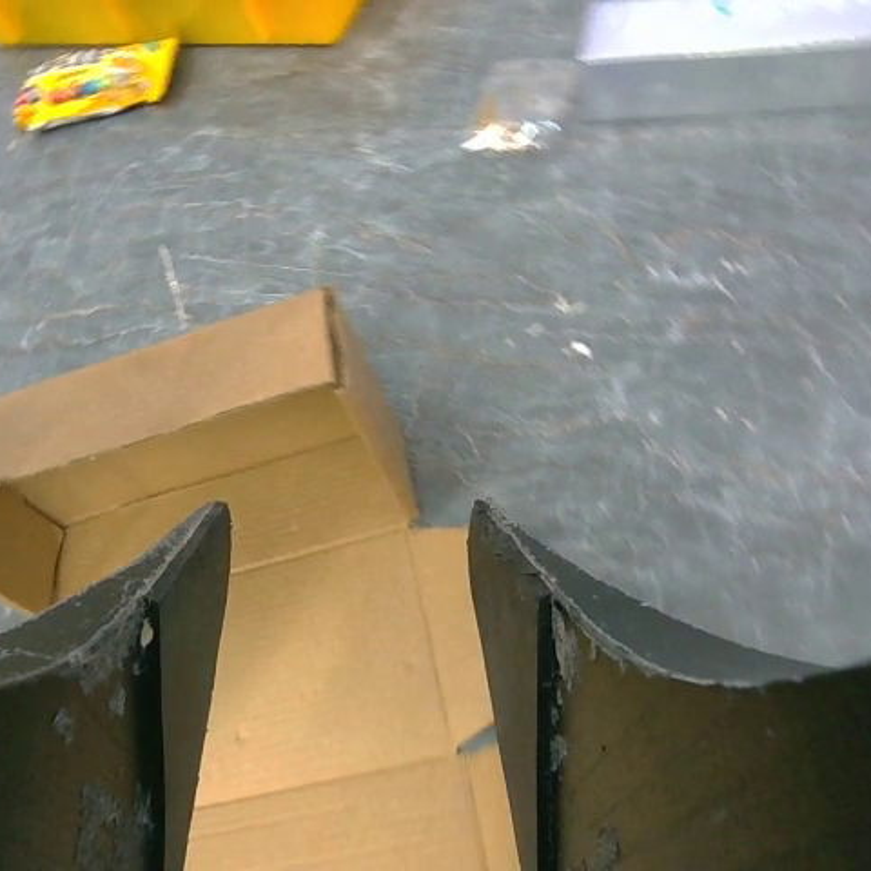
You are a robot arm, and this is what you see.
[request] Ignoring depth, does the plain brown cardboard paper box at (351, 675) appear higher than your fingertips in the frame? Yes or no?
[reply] no
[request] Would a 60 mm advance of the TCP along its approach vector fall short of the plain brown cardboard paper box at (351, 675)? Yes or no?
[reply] no
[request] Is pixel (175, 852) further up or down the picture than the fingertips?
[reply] down
